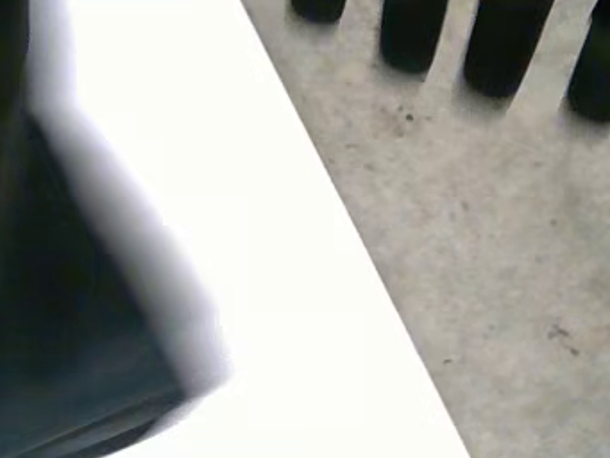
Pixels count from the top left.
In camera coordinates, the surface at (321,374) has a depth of 36 centimetres.
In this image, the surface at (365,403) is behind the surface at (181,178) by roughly 8 centimetres.
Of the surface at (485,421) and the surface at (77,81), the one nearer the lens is the surface at (77,81).
